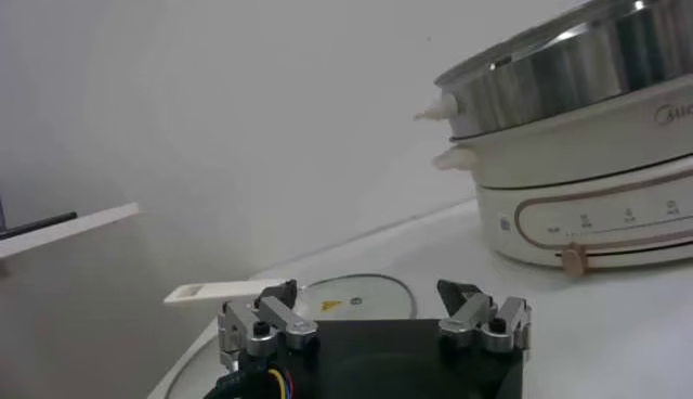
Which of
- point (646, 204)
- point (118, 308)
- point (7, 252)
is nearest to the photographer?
point (646, 204)

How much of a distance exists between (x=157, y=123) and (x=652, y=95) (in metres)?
0.781

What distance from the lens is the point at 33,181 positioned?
76.5 centimetres

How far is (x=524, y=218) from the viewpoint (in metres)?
0.334

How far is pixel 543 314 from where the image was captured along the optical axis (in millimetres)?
287

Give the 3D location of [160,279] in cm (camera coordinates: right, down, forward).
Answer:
(-42.5, 17.1, 79.4)

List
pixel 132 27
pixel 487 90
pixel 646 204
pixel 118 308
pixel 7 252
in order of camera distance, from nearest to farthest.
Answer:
1. pixel 646 204
2. pixel 487 90
3. pixel 7 252
4. pixel 132 27
5. pixel 118 308

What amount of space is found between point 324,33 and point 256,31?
0.133 m

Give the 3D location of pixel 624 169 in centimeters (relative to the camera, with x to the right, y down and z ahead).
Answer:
(20.9, -2.5, 26.8)

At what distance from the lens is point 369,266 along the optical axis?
56.0 centimetres

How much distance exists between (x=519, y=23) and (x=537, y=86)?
48.0cm

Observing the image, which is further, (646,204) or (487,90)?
(487,90)

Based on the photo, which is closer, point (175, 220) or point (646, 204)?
point (646, 204)

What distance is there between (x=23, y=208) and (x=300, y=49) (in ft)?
2.312

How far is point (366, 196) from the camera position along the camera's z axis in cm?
73.6

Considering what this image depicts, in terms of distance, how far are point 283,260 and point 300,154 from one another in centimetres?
23.1

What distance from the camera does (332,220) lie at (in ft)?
2.456

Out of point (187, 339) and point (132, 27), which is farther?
point (187, 339)

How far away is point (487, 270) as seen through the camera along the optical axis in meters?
0.400

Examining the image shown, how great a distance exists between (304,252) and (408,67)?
42.9 centimetres

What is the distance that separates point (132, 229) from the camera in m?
0.774

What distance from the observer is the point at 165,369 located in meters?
0.838

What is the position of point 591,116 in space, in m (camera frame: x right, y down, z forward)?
(0.183, -0.065, 0.266)
